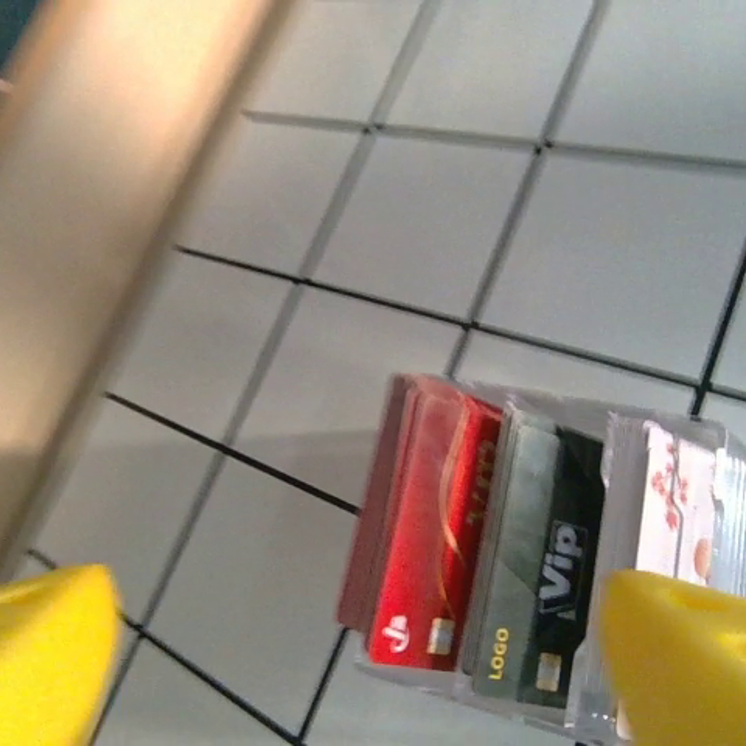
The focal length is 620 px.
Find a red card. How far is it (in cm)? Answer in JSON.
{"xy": [423, 543], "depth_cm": 19.6}
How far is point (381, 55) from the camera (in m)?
0.367
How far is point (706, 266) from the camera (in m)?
0.255
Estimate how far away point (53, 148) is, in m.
0.342
